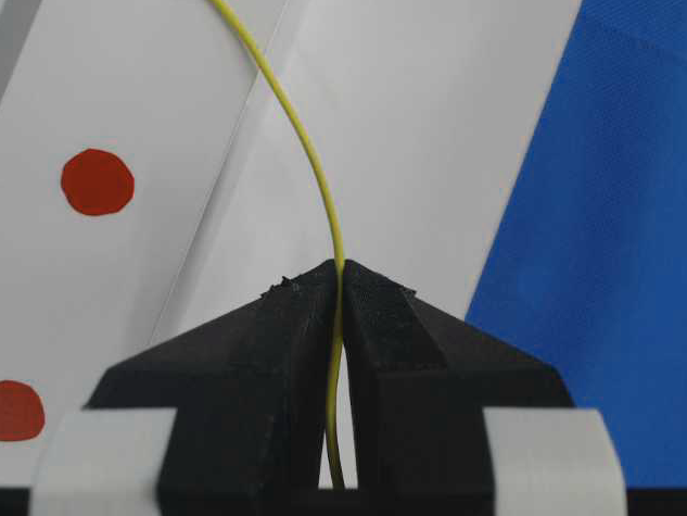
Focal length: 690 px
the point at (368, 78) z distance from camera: 0.194 metres.
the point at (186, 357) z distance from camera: 0.086 metres.
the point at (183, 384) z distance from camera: 0.075 metres.
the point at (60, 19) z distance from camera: 0.162 metres.
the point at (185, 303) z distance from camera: 0.183 metres.
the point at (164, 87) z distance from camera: 0.169 metres.
